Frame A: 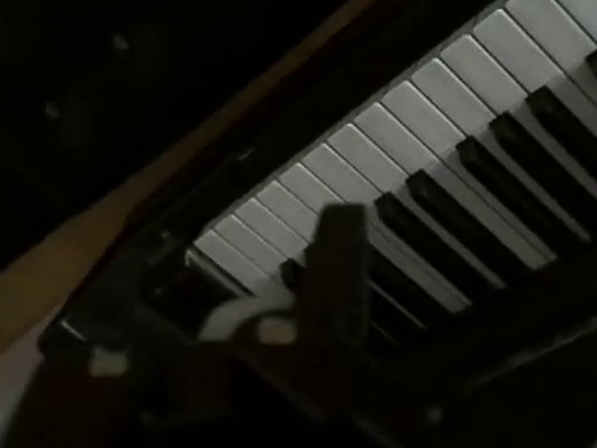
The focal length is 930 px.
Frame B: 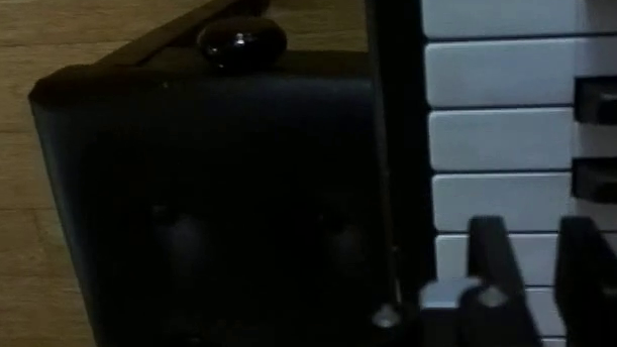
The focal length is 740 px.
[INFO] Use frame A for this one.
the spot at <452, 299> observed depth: 23 inches
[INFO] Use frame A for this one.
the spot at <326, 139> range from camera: 21 inches
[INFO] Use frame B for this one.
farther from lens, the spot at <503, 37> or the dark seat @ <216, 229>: the dark seat @ <216, 229>
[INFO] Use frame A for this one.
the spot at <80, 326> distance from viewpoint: 26 inches
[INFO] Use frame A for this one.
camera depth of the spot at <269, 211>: 23 inches
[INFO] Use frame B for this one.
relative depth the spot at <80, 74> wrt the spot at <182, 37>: -5 inches
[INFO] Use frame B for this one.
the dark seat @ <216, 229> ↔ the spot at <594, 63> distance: 18 inches
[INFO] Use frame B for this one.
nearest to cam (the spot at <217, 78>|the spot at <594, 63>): the spot at <594, 63>
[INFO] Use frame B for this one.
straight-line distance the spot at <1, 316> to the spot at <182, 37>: 35 inches
